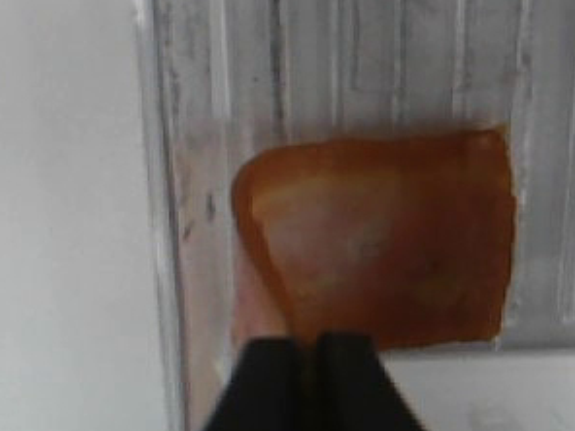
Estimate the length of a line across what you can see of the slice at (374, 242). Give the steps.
Actual size ≈ 4.9 cm
Endpoints: (244, 252), (511, 233)
Apparent size = √((511 − 244)² + (252 − 233)²) = 268 px
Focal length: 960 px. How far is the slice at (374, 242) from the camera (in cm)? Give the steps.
Distance = focal length × actual size / apparent size = 960 × 4.9 / 268 = 17.6 cm
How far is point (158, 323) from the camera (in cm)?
18.7
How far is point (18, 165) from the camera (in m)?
0.175
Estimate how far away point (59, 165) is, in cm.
17.5
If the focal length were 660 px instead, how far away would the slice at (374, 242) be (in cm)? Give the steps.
Distance = focal length × actual size / apparent size = 660 × 4.9 / 268 = 12.1 cm
